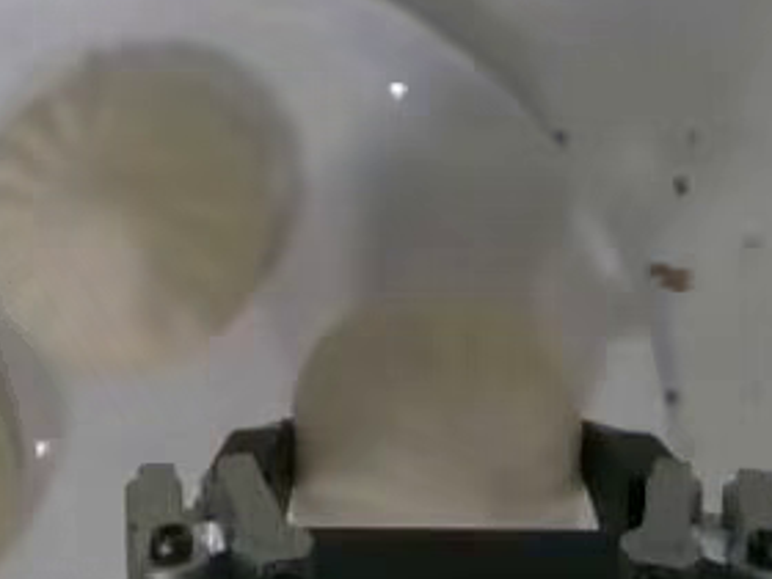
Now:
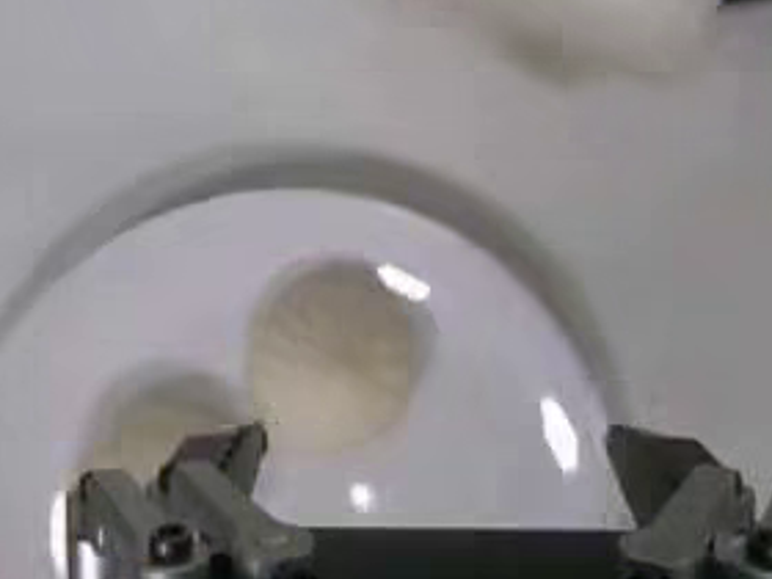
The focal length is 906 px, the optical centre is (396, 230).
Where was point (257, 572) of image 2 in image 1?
on the gripper
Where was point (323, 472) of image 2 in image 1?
[63, 436]
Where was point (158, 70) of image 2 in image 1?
out of view
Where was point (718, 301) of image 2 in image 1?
[636, 143]
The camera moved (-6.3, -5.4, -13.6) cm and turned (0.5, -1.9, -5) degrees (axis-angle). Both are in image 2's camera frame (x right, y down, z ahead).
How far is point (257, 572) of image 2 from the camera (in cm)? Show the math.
In image 1: it moves with the camera, so can't triangulate
Depth ≈ 14.4 cm
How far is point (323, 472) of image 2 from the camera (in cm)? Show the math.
In image 1: (63, 436)
Lens distortion: small
Without the rotation = (63, 436) rotated by (-0.5, 1.9, 5) degrees = (79, 414)
Disparity in x = 79 − 323 = -244 px
Pixels from centre = 79 − 396 = -317 px
Depth = (focal length × move right − pixels from centre × move ahead) / disparity = (906 × (-6.3) − (-317) × (-13.6)) / (-244) = (-5707.8 − 4311.2) / (-244) = -10019 / (-244) = 41.1 cm
